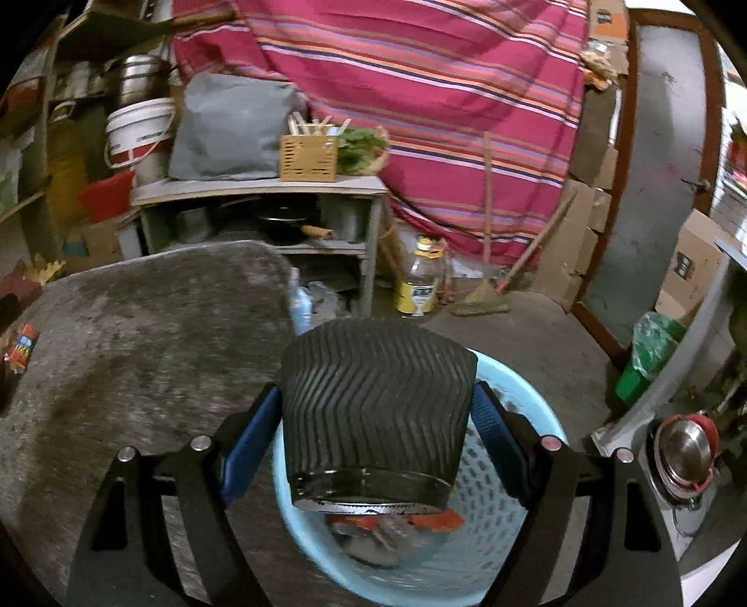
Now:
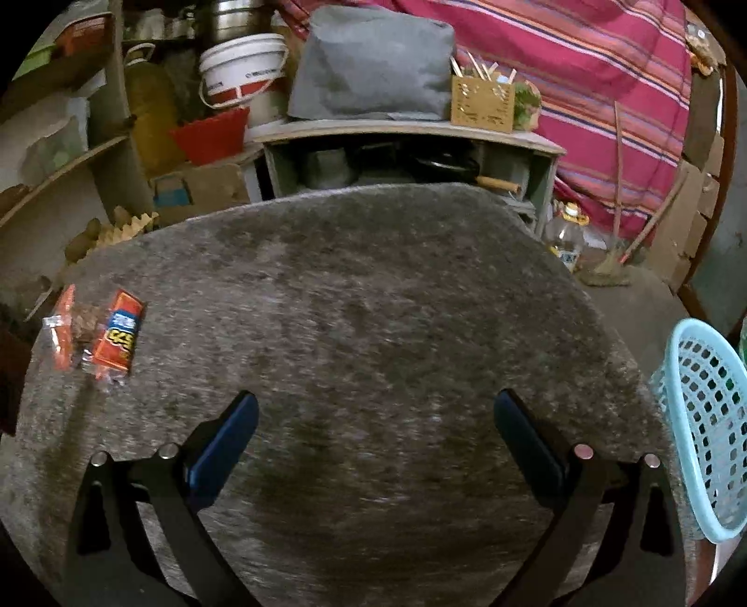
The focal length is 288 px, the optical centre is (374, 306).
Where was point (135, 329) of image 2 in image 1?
[31, 346]
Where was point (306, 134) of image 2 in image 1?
[164, 199]
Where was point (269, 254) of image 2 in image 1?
[98, 303]
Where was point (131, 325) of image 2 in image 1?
[29, 343]
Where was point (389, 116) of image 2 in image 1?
[233, 177]
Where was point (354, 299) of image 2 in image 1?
[118, 331]
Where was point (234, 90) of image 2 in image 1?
[128, 152]
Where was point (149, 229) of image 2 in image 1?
[58, 274]
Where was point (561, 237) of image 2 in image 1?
[413, 272]
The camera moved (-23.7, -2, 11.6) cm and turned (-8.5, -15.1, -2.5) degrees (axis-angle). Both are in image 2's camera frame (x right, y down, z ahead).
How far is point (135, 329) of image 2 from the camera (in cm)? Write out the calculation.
Same point in image 1: (31, 346)
Lens distortion: too large to triangulate
Depth by eye ≈ 20.5 cm
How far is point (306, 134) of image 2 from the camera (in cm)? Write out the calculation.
Same point in image 1: (164, 199)
Lens distortion: too large to triangulate
Depth by eye ≈ 59.3 cm
